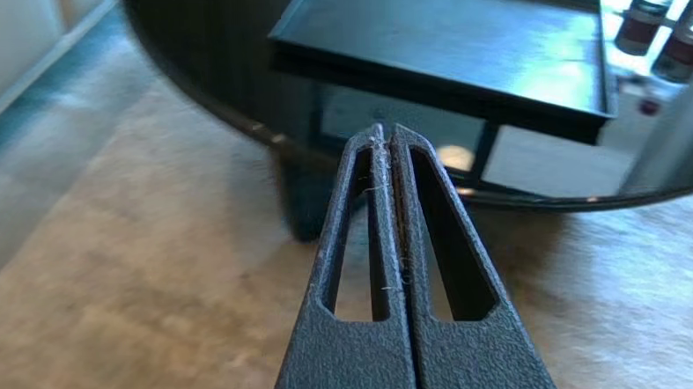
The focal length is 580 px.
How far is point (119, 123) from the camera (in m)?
1.157
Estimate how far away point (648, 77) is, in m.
0.633
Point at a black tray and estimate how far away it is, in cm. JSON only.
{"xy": [464, 40], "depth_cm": 64.9}
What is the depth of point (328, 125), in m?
0.549
